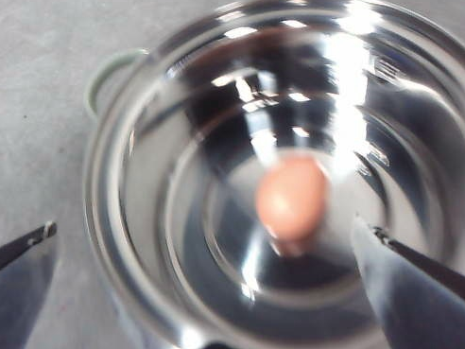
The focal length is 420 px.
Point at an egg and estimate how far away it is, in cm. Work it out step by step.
Position in the image: (291, 197)
Endpoints: (291, 155), (291, 241)
Apparent size = 241 - 155 = 86 px
Actual size ≈ 5.7 cm
Depth = focal length · actual size / apparent size = 420 · 5.7 / 86 = 27.8 cm
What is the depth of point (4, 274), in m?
0.097
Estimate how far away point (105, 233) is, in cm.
23.6
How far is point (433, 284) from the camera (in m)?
0.096
